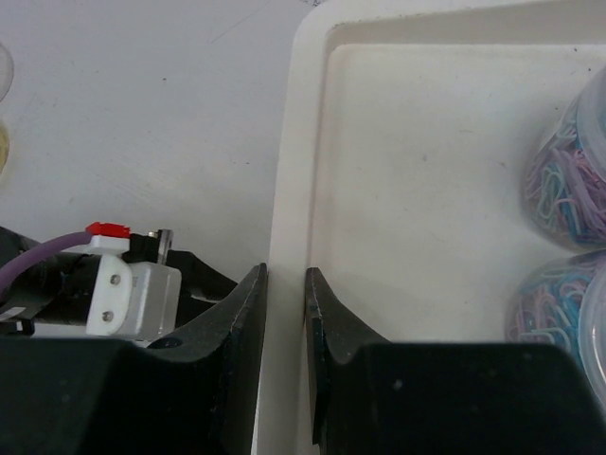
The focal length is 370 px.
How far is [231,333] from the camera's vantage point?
0.080 metres

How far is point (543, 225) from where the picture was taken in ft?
0.477

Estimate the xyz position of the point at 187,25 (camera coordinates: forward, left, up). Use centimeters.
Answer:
(45.6, 14.3, 25.8)

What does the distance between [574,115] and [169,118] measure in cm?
41.0

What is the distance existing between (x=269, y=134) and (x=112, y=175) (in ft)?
0.618

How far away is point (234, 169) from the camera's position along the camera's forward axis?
418 mm

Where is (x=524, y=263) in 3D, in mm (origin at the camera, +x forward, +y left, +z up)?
(146, -88, -12)

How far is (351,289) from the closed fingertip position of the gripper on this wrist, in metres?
0.027

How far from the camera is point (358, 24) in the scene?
15.9 cm

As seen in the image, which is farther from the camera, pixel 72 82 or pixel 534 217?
pixel 72 82

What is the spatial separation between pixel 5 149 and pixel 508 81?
52.7cm

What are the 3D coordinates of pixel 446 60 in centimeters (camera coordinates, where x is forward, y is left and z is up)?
(16.4, -6.4, 7.7)

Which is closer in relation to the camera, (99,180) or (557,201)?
(557,201)

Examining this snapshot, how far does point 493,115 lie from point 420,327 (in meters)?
0.095

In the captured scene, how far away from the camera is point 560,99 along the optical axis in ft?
0.508

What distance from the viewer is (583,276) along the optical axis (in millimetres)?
117

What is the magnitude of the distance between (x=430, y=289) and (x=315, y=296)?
0.063 m

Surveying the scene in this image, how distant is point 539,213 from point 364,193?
2.71 inches

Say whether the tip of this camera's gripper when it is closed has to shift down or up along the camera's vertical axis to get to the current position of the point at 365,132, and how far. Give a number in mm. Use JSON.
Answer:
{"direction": "up", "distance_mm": 61}

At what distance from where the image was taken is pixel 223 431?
0.067 metres

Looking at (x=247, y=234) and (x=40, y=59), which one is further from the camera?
(x=40, y=59)

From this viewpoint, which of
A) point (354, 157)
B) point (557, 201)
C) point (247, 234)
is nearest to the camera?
point (557, 201)

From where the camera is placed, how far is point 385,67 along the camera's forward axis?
0.544ft

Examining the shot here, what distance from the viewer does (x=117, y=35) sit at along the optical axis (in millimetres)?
460

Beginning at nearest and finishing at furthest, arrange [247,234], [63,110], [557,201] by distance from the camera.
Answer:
[557,201], [247,234], [63,110]

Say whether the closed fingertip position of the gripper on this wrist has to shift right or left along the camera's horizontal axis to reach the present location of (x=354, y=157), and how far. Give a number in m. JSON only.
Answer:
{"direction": "right", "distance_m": 0.028}

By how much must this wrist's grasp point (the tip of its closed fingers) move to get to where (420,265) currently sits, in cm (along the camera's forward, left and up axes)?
(0.1, -5.4, 0.3)
